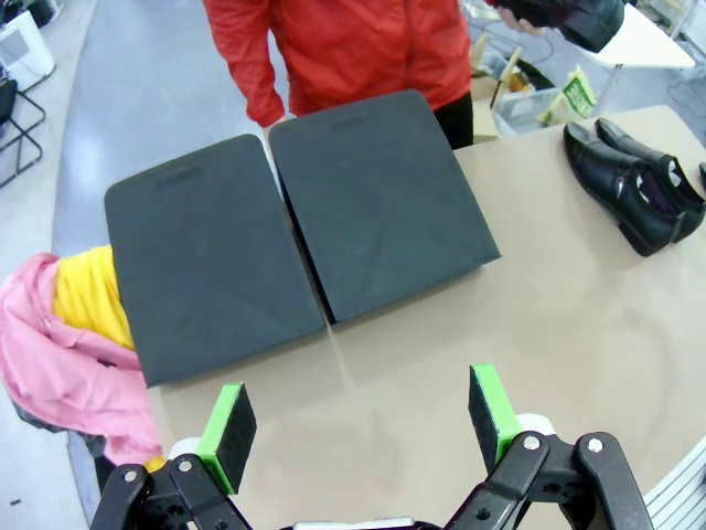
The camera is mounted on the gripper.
What's the camera's distance to the point at (611, 271)? Answer in a sentence. Relative to the camera, the point at (611, 271) sits at a depth of 52.3 cm.
What's the camera's distance to the point at (452, 40)? Answer in a sentence. Relative to the camera, the point at (452, 40) sits at a depth of 60.6 cm.
What's the camera's distance to the point at (146, 71)? Answer in a sentence. Relative to the camera, the point at (146, 71) sits at a depth of 222.6 cm.
What's the camera's distance to the point at (412, 83)? Answer in a sentence. Relative to the camera, the point at (412, 83) sits at a depth of 67.6 cm.
What's the camera's distance to the point at (558, 513)? Answer in a sentence. Relative to the camera, the point at (558, 513) sits at a depth of 38.4 cm.
